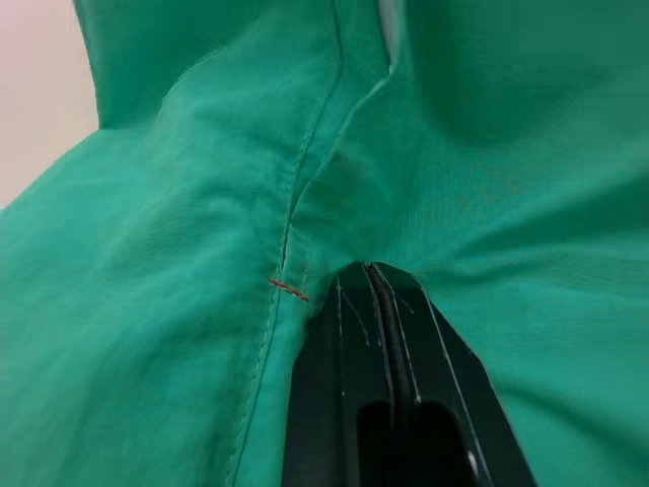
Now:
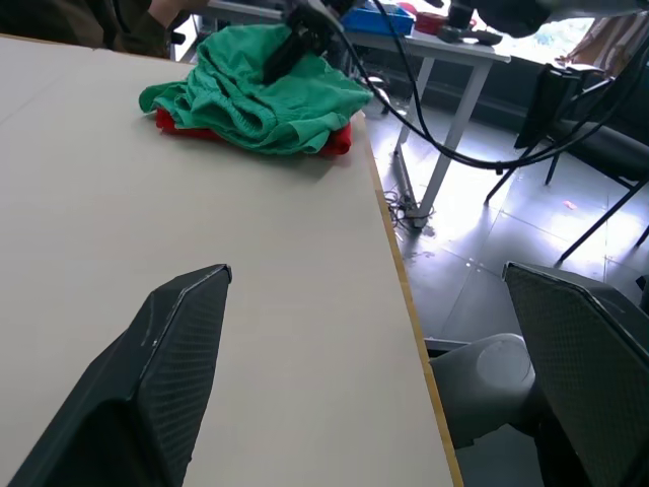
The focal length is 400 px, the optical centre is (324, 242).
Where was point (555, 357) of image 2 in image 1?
on the gripper
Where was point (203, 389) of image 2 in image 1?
on the gripper
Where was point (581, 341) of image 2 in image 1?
on the gripper
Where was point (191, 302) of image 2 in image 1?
on the gripper
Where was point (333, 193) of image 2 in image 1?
out of view
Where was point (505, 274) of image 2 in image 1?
on the gripper
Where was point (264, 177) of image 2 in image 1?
out of view
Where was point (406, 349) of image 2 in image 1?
out of view
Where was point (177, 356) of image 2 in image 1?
on the gripper
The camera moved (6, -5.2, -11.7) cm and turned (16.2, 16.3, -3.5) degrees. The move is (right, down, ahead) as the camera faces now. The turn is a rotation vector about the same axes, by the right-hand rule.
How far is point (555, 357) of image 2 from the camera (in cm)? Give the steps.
Match in image 1: it moves with the camera, so can't triangulate
Depth by eye ≈ 8.0 cm
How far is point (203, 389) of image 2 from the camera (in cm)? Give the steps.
Match in image 1: it moves with the camera, so can't triangulate
Depth by eye ≈ 8.0 cm
